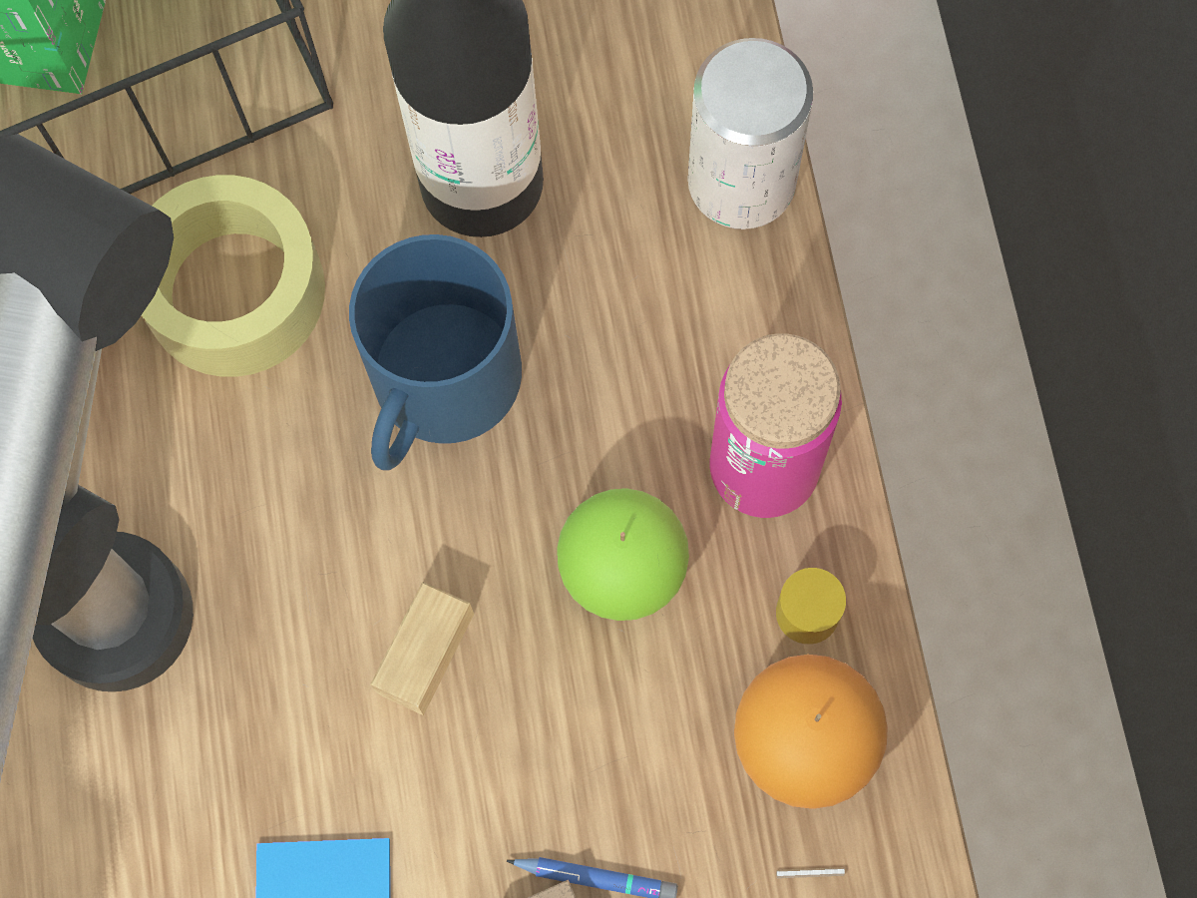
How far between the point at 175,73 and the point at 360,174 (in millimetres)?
138

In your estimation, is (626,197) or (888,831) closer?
(888,831)

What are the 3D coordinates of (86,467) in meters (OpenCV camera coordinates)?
(-0.301, 0.011, 1.140)

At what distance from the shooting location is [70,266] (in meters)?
0.785

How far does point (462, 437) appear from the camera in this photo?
113.5cm

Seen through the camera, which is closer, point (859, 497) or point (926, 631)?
point (859, 497)

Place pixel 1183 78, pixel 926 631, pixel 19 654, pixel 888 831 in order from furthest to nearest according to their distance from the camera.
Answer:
pixel 926 631 → pixel 1183 78 → pixel 888 831 → pixel 19 654

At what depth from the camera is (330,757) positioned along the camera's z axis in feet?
3.569

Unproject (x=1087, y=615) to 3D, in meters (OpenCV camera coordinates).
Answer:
(0.444, 0.151, 1.763)

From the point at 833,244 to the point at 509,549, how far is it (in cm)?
84.1

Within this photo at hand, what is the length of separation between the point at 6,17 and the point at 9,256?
0.392 m

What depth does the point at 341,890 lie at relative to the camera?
1.060 m

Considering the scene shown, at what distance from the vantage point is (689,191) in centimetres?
118.1

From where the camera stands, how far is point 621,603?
105.8 centimetres

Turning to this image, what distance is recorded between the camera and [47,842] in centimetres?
107.6

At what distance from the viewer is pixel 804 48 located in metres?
1.937

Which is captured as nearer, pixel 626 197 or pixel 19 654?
pixel 19 654

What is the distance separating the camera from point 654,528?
41.66 inches

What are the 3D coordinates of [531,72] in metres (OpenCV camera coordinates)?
(-0.036, -0.203, 1.047)

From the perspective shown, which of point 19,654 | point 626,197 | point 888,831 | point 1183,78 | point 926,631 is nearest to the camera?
point 19,654

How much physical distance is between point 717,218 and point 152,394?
353 millimetres

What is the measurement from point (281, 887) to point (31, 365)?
389 millimetres

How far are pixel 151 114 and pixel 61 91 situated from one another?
59 mm
